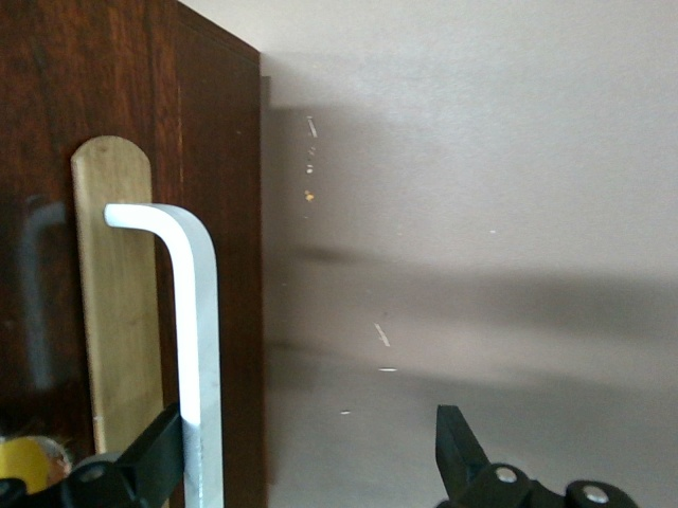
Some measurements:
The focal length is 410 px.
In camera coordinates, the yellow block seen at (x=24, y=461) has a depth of 124 millimetres.
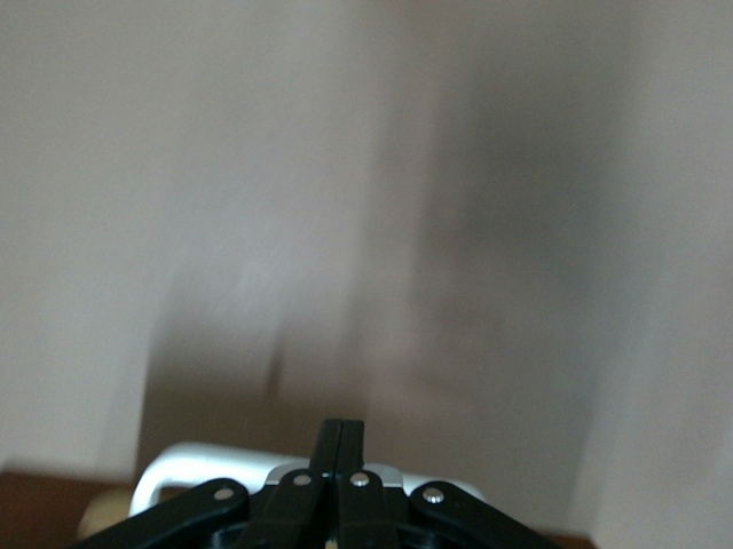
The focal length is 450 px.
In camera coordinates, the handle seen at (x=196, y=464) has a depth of 230 millimetres.
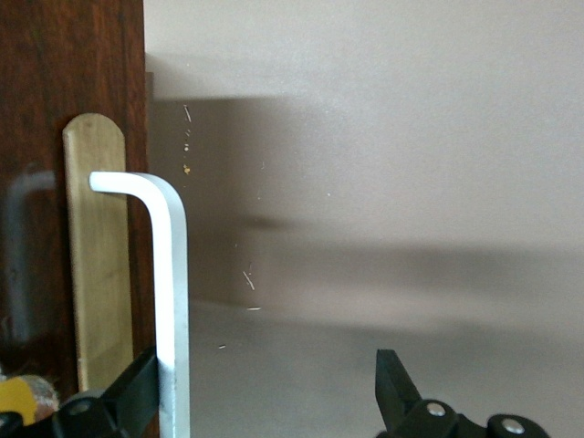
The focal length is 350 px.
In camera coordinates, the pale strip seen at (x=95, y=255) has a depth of 143 millimetres.
